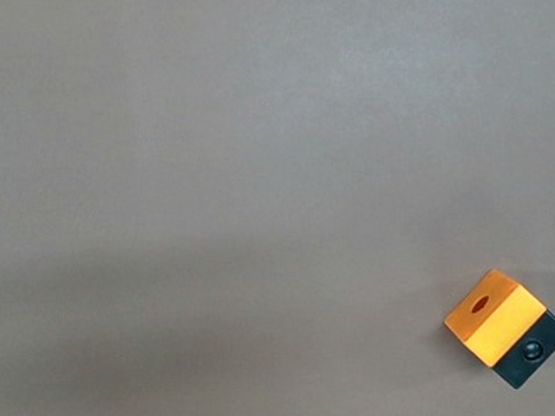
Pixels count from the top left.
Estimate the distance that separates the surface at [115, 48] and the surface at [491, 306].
Roughly 41.5 centimetres in a straight line.
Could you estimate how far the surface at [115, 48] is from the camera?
61.0 centimetres.
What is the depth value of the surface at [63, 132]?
The surface at [63, 132] sits about 61.9 centimetres away.
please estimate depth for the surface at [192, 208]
62.7 centimetres from the camera.
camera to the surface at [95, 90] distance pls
Maybe 61.5 centimetres.
